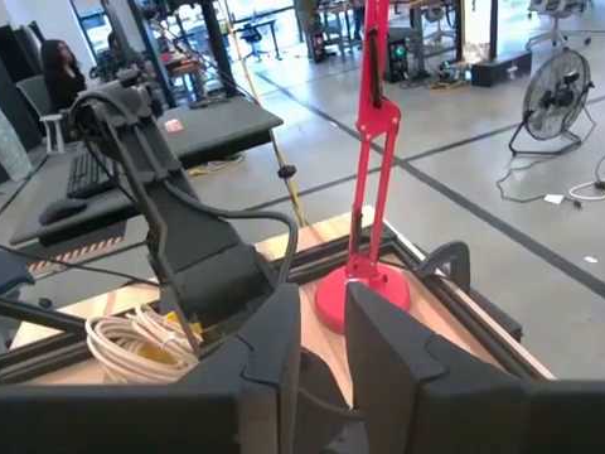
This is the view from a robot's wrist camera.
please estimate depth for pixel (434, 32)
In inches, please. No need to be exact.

196 inches

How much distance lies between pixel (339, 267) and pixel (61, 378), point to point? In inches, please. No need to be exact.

19 inches

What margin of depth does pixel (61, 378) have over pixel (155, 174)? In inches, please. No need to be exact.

12 inches

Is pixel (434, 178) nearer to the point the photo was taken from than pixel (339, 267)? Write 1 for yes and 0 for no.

0

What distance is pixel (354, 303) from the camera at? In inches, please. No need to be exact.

4 inches

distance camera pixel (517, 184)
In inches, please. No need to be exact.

97 inches

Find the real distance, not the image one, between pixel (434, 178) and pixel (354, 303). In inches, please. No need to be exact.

111 inches

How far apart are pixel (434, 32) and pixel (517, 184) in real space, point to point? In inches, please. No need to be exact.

129 inches

